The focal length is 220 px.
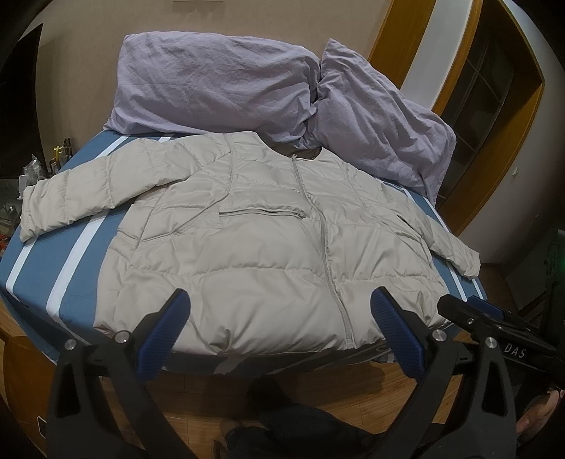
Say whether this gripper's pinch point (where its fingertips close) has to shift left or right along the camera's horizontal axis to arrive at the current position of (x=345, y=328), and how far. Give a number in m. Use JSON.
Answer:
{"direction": "right", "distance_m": 0.077}

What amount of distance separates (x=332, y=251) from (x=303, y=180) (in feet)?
0.694

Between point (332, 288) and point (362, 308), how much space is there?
5.0cm

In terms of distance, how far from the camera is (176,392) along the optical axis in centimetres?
64.6

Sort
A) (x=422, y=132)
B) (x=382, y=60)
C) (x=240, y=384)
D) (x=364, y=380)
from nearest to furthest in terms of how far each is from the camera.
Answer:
(x=382, y=60)
(x=422, y=132)
(x=240, y=384)
(x=364, y=380)

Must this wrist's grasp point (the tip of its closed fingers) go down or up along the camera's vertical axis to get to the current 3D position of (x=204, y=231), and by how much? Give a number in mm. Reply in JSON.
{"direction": "up", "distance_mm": 33}

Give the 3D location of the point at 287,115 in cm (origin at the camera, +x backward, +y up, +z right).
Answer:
(-56.0, 33.1, 1.9)

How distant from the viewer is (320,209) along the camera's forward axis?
1.247 feet

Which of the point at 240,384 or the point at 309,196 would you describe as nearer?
the point at 309,196

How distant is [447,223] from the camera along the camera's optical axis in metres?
1.451

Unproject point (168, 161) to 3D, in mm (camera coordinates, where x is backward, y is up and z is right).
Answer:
(-346, 126, -207)

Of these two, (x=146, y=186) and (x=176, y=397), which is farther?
(x=176, y=397)

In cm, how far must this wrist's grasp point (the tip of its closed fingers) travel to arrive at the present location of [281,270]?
12.0

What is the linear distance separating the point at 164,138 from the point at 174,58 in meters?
0.236

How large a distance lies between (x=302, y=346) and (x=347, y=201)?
0.325 m

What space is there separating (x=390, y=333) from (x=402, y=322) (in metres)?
0.012

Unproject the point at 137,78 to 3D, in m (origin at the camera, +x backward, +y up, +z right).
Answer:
(-0.390, 0.424, -0.400)

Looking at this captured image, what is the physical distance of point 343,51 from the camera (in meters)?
0.470

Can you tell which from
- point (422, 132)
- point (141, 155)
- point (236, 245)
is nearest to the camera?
point (236, 245)

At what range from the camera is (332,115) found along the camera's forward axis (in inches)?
21.99

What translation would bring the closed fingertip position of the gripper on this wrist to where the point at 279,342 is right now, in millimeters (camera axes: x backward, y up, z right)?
(-55, -71, -2)

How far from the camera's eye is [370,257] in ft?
1.068

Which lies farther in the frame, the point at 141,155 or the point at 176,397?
the point at 176,397

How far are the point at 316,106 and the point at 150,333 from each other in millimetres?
678

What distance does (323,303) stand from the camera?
0.228m

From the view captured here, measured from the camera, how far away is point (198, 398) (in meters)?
0.665

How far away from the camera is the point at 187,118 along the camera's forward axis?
48.8 centimetres
